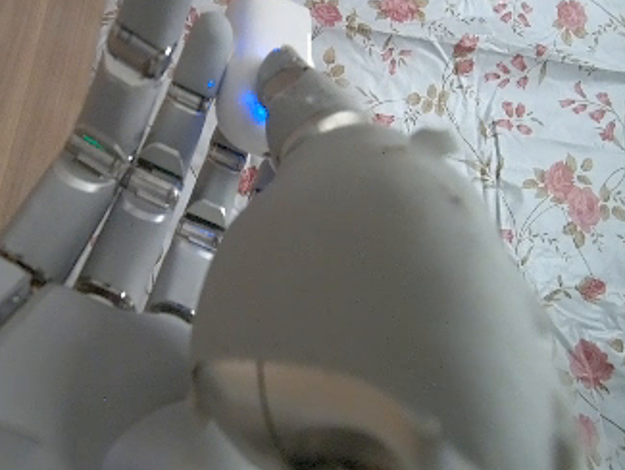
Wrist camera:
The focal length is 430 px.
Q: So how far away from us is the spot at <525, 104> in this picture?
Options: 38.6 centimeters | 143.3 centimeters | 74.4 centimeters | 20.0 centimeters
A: 74.4 centimeters
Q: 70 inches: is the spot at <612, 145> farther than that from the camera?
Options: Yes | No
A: No
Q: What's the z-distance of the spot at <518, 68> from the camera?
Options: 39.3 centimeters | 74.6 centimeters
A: 74.6 centimeters
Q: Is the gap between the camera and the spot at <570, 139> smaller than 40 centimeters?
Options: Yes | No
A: No
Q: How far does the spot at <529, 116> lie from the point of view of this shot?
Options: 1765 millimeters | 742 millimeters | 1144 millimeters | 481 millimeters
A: 742 millimeters
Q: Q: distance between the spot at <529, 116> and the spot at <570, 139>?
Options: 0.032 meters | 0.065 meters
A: 0.065 meters
